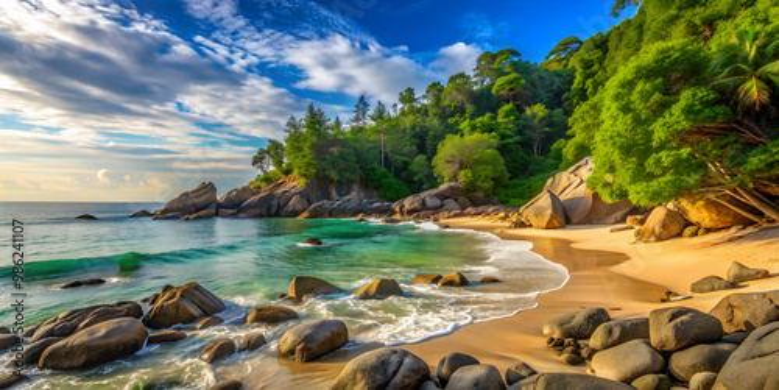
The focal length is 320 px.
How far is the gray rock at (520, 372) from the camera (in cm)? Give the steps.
Edges: (505, 382), (535, 369)
Actual span ≈ 37.3 cm
Span in the image = √((535 − 505)² + (382 − 369)²) = 33 px
Distance from the camera = focal length × actual span / span in the image = 320 × 37.3 / 33 = 361.7 cm
